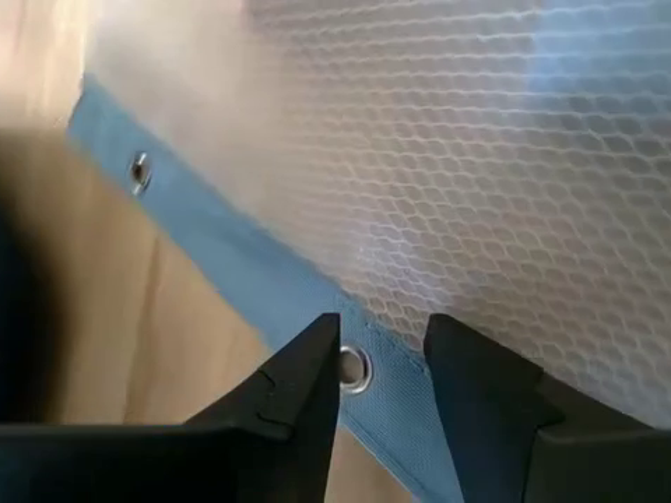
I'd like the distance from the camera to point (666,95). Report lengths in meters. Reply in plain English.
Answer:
0.089 m, roughly.
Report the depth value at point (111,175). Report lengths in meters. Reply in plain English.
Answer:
I'd say 0.181 m.
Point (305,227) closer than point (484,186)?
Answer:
no
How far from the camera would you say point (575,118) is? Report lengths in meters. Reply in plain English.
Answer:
The camera is 0.097 m from point (575,118).
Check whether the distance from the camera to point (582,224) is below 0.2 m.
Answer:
yes
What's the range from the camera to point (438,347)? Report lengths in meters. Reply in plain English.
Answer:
Approximately 0.094 m.
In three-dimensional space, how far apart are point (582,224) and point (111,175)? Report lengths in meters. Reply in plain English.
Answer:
0.168 m
